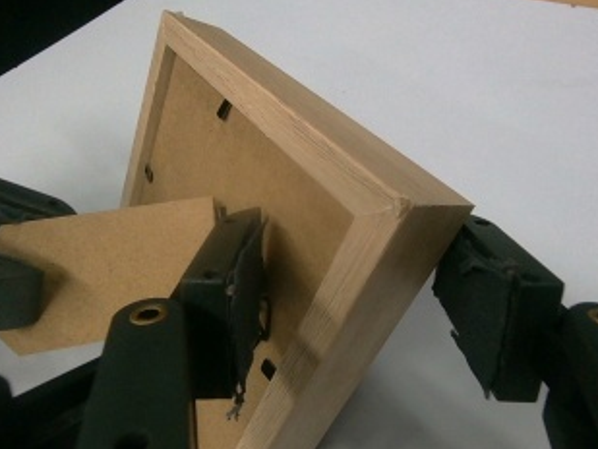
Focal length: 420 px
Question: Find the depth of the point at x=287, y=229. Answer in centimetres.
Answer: ~9.0 centimetres

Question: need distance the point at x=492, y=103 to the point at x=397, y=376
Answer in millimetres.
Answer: ~157 millimetres

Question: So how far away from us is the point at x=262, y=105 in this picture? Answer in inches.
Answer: ~3.5 inches

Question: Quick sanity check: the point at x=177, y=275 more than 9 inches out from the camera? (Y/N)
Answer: N

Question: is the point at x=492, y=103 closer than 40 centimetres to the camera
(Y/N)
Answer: Y

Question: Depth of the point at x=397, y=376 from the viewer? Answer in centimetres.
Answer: ~15.4 centimetres

